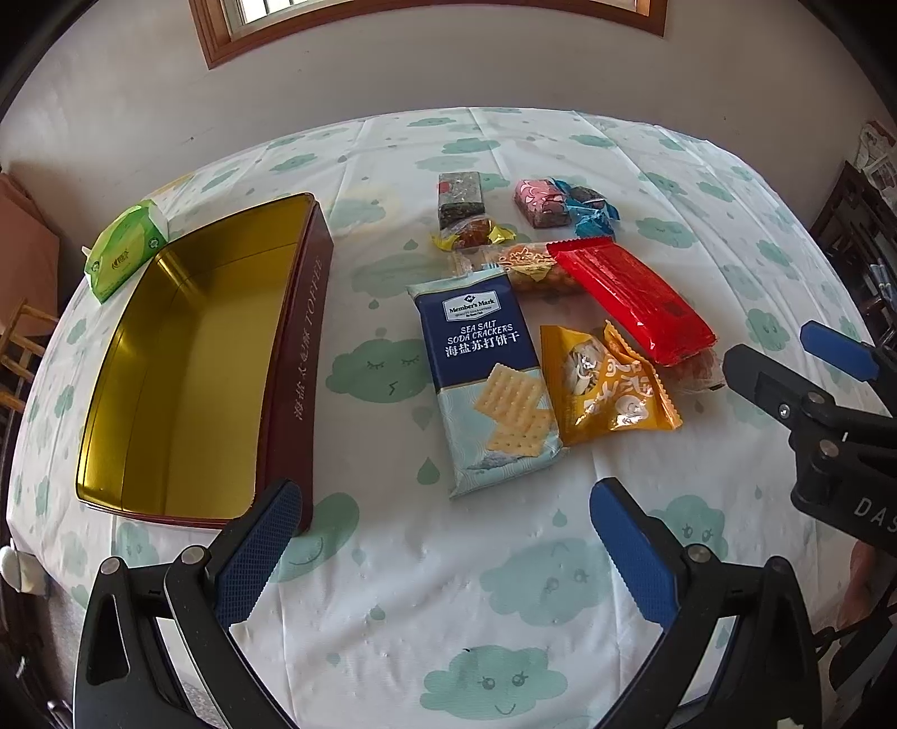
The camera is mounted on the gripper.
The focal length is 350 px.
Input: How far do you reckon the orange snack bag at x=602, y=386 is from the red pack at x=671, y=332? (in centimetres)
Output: roughly 5.1cm
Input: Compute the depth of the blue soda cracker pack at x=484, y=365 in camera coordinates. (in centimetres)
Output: roughly 17.3cm
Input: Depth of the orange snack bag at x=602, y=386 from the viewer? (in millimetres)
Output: roughly 159mm
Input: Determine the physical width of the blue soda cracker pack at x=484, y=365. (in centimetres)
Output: roughly 5.3cm
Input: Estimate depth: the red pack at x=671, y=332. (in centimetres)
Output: roughly 15.5cm
